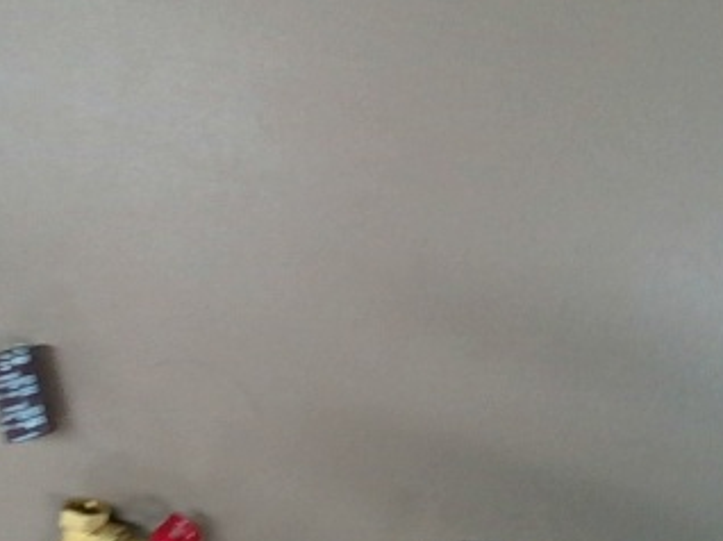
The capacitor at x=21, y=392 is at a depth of 43.5 centimeters.
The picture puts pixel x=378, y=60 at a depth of 45.1 centimeters.
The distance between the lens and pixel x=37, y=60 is 44.7 centimeters.
